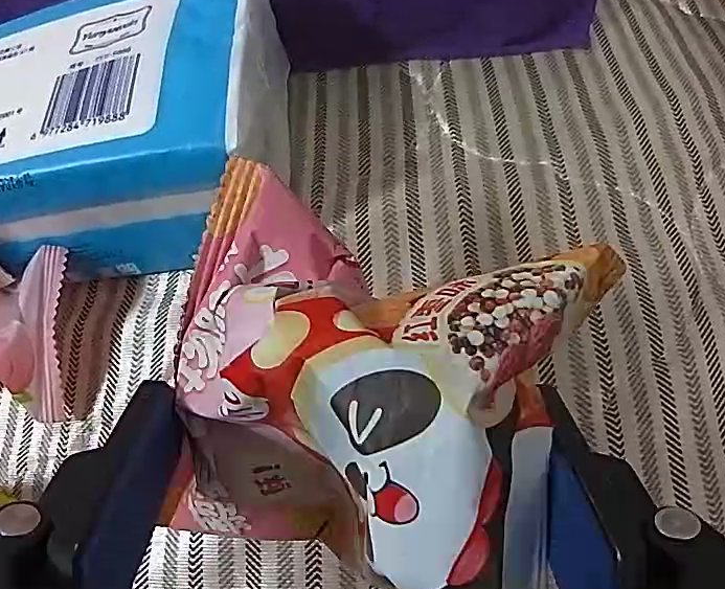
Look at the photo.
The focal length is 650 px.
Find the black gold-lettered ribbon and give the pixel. I don't see the black gold-lettered ribbon anywhere in the frame.
How far is the panda packet seen at x=408, y=425 to the spot at x=606, y=580? 3.2 cm
